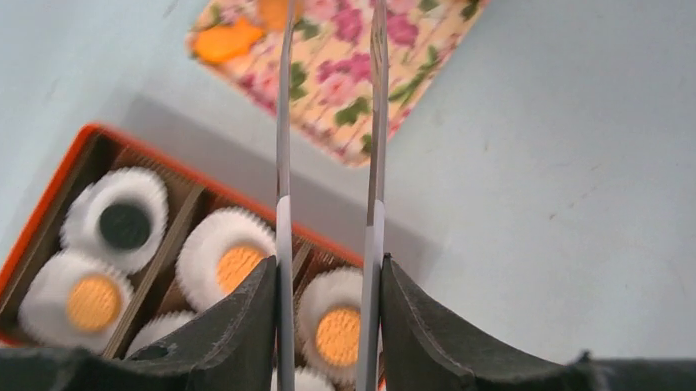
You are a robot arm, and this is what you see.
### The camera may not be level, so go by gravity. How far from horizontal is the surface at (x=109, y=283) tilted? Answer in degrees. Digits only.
1

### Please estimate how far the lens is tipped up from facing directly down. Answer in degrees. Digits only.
7

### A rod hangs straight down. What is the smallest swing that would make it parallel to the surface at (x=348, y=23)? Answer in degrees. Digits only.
89

